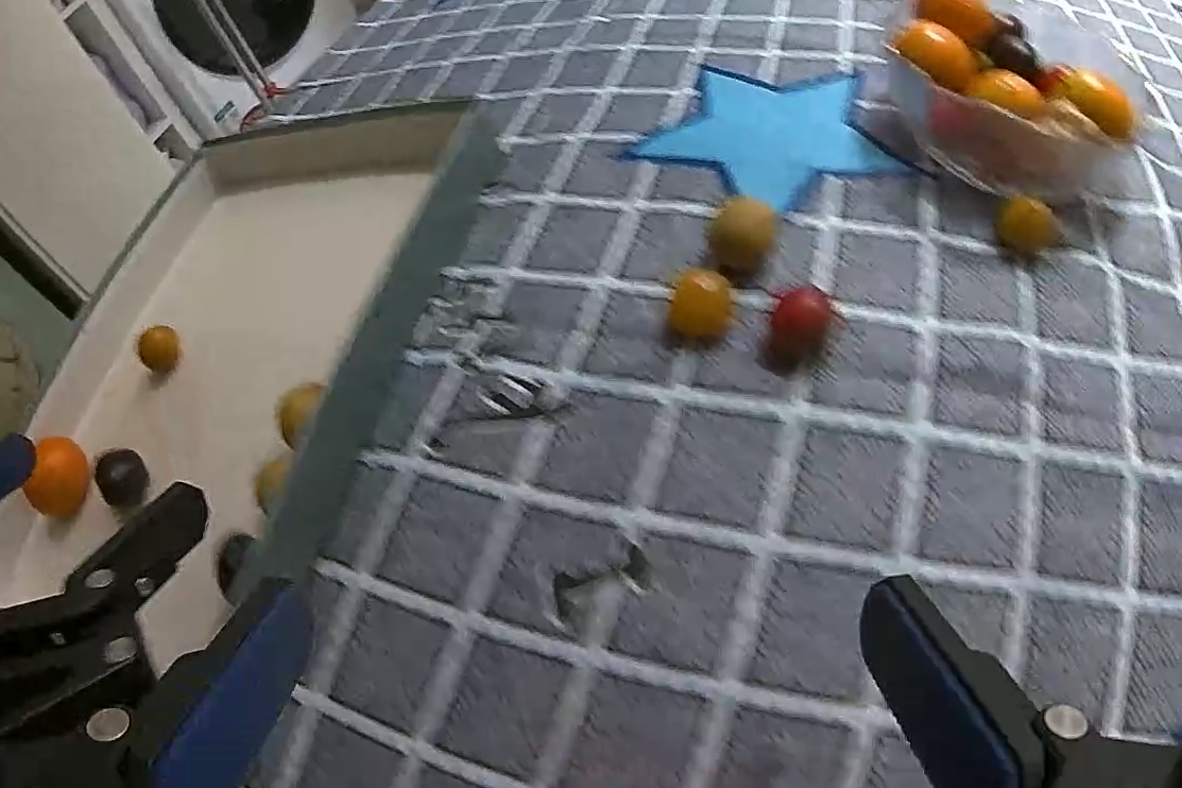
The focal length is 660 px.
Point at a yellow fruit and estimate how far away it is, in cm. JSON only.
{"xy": [703, 302], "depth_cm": 20.5}
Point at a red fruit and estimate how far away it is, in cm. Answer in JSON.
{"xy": [803, 317], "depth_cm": 19.0}
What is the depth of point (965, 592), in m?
0.152
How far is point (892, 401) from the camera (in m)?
0.186
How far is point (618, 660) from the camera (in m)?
0.168
